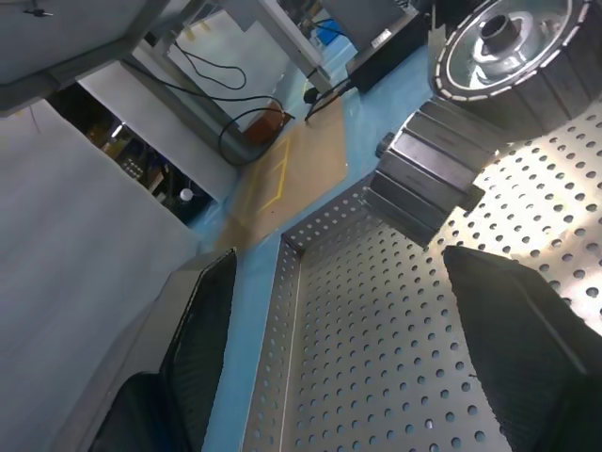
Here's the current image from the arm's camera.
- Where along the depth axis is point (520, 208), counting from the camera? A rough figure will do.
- 0.29 m
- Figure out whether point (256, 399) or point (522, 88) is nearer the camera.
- point (522, 88)
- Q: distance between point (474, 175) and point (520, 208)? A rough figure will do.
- 0.23 m
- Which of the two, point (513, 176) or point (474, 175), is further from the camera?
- point (513, 176)
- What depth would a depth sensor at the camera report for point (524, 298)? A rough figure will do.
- 0.07 m
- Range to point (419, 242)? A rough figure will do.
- 0.10 m
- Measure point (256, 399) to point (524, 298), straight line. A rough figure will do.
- 0.30 m
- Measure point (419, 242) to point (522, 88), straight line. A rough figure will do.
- 0.05 m
